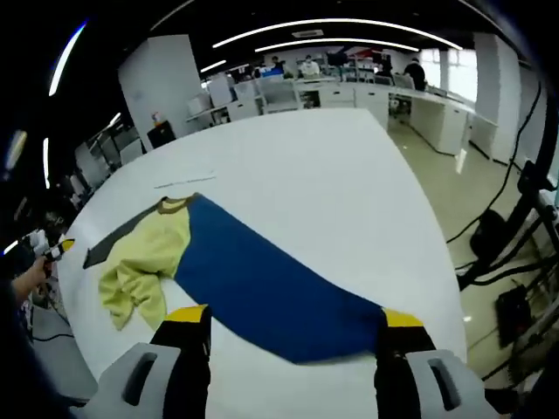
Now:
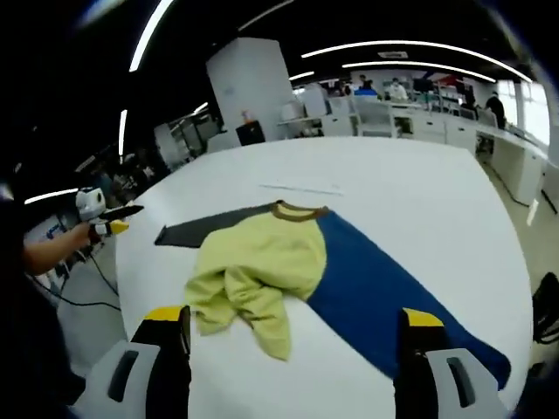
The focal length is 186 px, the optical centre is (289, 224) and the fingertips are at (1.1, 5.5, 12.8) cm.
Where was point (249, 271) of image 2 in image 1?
[130, 263]
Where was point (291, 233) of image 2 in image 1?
[167, 224]
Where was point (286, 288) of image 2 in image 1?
[159, 271]
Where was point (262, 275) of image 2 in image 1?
[141, 264]
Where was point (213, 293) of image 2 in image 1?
[115, 290]
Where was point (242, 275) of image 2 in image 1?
[125, 268]
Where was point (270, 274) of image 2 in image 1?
[145, 262]
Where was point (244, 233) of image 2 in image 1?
[135, 233]
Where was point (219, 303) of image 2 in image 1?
[122, 298]
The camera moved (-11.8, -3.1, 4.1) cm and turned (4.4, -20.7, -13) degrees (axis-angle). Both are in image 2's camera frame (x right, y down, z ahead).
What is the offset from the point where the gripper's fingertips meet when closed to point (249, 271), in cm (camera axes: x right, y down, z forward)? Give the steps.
Same point in image 1: (130, 263)
Lens distortion: too large to triangulate
Depth ≈ 24.4 cm
Right of the camera ≈ -5.4 cm
Down from the camera ≈ 6.4 cm
From the fingertips = (right, down, depth) − fingertips = (-5.4, 6.4, 24.4) − (1.1, 5.5, 12.8) = (-6.5, 0.9, 11.6) cm
Would closing now pinch that exact spot? no
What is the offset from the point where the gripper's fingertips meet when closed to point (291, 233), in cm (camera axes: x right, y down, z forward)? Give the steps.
Same point in image 1: (167, 224)
Lens distortion: too large to triangulate
Depth ≈ 34.1 cm
Right of the camera = (x − centre x) × depth / focal length = (291 − 289) × 34.1 / 186 = 0.4 cm
Down from the camera = (y − centre y) × depth / focal length = (233 − 224) × 34.1 / 186 = 1.7 cm
From the fingertips = (right, down, depth) − fingertips = (0.4, 1.7, 34.1) − (1.1, 5.5, 12.8) = (-0.7, -3.8, 21.3) cm
Would closing now pinch that exact spot? no
